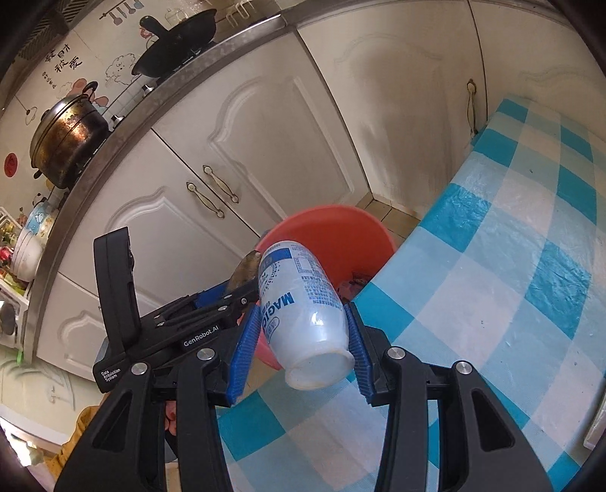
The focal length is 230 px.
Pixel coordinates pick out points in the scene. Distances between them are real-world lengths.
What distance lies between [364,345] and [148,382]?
0.080 meters

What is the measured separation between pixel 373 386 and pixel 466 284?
0.337ft

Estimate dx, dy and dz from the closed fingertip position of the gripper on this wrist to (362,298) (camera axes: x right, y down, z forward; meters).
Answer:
(0.037, -0.004, 0.022)

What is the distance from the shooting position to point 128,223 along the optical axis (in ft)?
1.332

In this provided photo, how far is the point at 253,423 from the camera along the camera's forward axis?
13.0 centimetres

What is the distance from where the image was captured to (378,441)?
9.6 cm

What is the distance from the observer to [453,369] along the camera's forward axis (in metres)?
0.062

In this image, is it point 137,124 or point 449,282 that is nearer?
point 449,282

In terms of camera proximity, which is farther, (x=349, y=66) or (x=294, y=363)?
(x=349, y=66)

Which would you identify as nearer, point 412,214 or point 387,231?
point 387,231

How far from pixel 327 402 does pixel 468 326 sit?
9.9cm

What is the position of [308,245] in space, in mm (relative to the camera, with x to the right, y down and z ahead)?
(5, -9, 376)

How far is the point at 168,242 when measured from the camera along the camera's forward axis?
0.489 metres

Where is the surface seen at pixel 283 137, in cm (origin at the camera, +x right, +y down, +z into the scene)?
(-5.5, -28.5, 53.8)

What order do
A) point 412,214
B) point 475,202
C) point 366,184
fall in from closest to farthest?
point 475,202 → point 412,214 → point 366,184

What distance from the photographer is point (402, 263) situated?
15.2 cm

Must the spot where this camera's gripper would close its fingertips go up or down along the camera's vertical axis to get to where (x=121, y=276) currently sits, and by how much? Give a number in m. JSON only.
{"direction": "up", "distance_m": 0.019}

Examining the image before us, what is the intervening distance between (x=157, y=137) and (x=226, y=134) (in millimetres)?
155

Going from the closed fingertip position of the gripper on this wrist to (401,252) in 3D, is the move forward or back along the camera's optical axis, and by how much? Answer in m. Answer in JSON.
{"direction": "forward", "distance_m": 0.027}

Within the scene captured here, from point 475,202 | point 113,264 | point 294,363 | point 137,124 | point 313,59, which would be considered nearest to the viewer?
point 294,363

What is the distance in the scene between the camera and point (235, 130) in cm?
45.8

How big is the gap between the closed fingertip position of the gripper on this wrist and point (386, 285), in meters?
0.059

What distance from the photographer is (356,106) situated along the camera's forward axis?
1.677ft

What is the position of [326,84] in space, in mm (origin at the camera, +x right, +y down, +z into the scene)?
(59, -452, 516)

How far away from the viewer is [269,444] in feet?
0.386

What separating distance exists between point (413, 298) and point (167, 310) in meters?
0.212

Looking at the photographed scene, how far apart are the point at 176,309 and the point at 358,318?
7.13 inches
